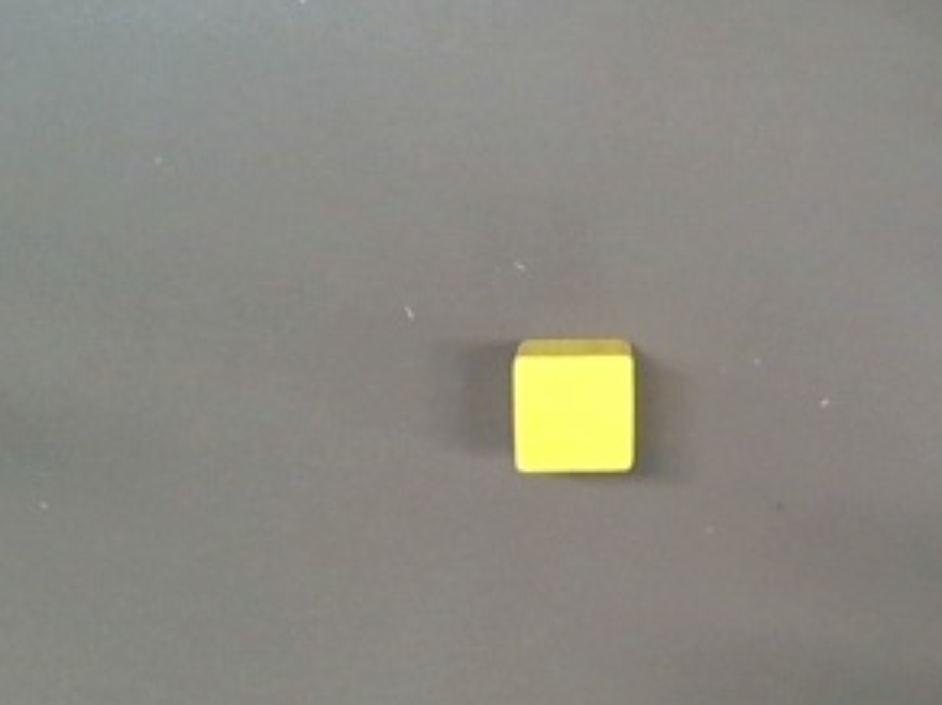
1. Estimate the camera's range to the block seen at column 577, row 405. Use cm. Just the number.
52.0
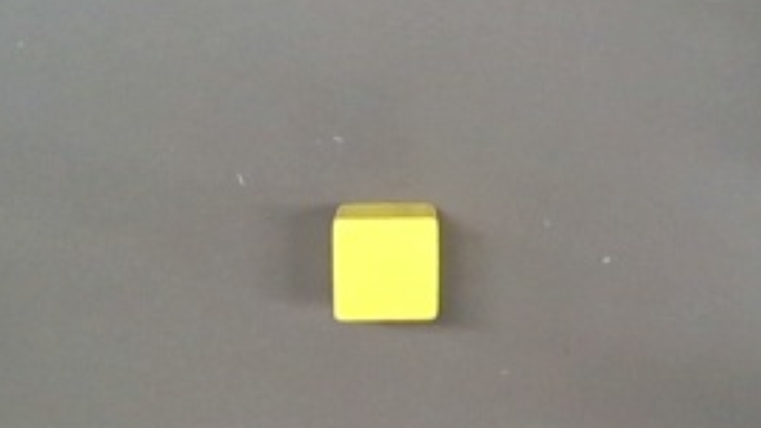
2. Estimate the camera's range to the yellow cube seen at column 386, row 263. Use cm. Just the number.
52.1
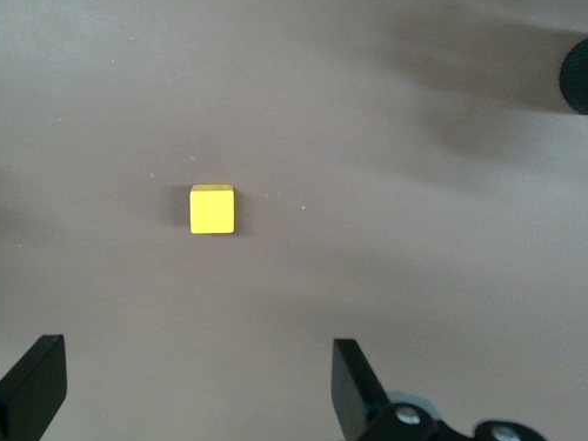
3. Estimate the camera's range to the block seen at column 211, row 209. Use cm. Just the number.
51.8
